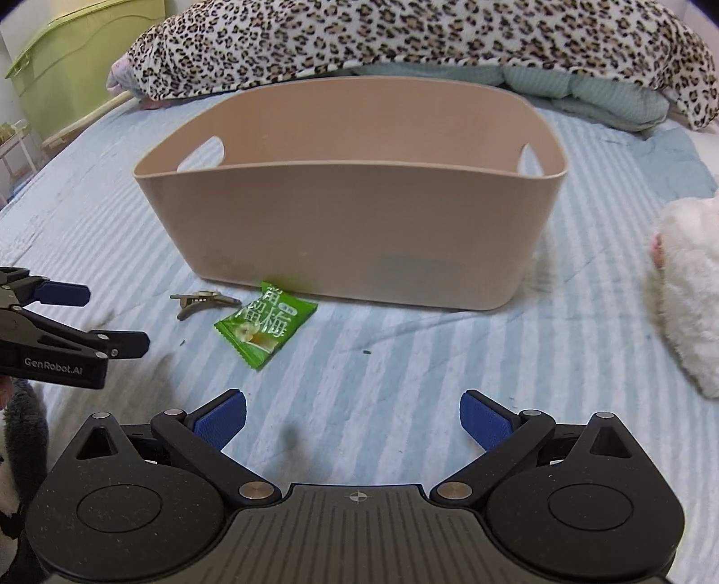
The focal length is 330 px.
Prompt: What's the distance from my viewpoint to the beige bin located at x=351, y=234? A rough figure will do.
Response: Maybe 18 centimetres.

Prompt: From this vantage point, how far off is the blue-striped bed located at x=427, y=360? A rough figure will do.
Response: I'd estimate 21 centimetres.

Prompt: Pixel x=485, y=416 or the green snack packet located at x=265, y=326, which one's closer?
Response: The closer one is pixel x=485, y=416.

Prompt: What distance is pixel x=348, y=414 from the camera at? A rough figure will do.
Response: 19 centimetres or so.

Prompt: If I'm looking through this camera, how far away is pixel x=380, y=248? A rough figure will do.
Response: Looks like 19 centimetres.

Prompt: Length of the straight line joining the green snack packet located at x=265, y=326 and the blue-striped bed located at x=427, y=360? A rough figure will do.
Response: approx 11 centimetres

